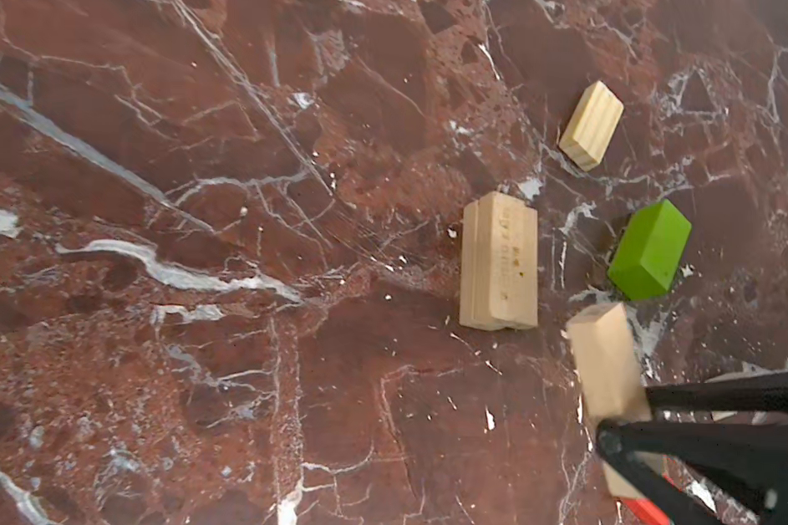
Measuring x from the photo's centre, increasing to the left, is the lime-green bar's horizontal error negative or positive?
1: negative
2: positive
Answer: 1
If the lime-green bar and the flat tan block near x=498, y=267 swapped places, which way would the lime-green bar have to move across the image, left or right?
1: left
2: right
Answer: 1
